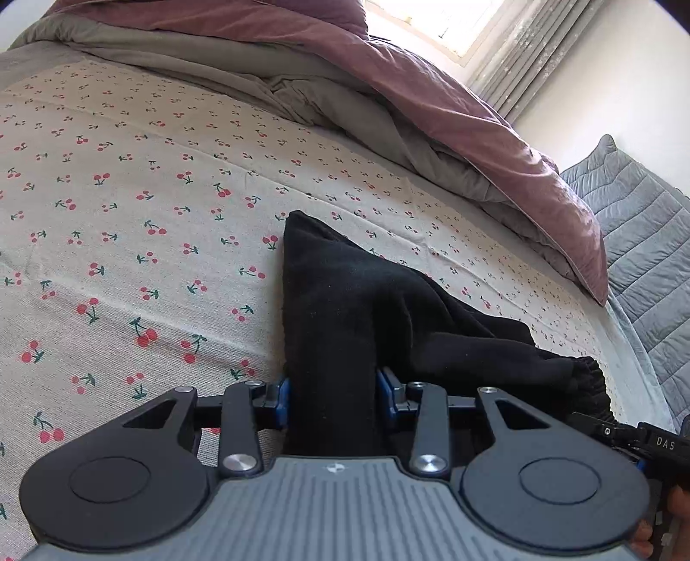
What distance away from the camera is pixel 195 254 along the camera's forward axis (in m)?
0.184

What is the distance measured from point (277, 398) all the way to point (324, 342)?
0.140 feet

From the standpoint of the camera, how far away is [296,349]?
0.144 meters

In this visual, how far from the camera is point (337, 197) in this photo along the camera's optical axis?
0.311 meters

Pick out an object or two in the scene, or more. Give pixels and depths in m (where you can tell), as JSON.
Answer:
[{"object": "grey quilted cover", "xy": [638, 225]}, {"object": "cherry-print bed sheet", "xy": [129, 194], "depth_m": 0.184}, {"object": "black pants", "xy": [367, 302], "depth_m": 0.157}]

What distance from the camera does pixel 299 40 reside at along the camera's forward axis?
358mm

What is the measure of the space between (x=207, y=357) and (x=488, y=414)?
128 millimetres

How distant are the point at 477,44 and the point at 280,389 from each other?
103.34 inches

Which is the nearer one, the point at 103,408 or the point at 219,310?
the point at 103,408

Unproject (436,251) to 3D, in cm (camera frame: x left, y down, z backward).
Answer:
(-11.2, -4.7, -33.9)

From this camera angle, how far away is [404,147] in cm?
47.1

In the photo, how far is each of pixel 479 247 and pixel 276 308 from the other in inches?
14.02

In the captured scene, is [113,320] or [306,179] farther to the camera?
[306,179]

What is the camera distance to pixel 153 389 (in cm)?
12.7

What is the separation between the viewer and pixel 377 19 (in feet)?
5.239

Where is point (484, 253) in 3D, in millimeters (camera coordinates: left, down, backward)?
(-219, -61, -432)

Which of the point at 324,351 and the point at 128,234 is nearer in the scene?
the point at 324,351

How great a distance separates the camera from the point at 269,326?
18.0 cm
